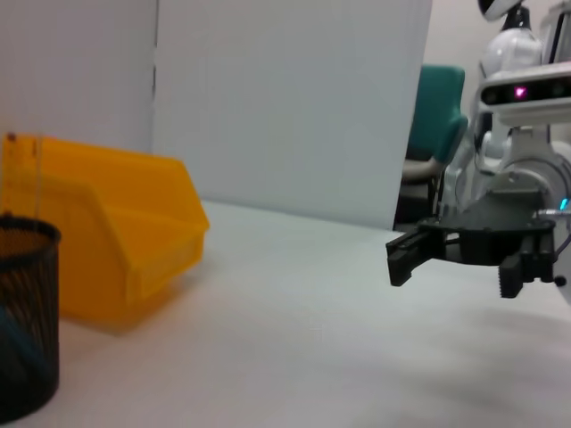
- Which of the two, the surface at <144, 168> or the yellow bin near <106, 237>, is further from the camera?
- It's the surface at <144, 168>.
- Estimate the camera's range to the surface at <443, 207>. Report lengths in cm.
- Approximately 235.6 cm.
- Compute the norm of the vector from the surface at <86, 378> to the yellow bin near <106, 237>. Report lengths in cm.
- Roughly 9.9 cm.
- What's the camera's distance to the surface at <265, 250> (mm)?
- It's about 658 mm away.
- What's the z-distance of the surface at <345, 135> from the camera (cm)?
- Roughly 80.2 cm.
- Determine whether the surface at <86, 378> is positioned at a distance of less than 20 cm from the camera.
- nope
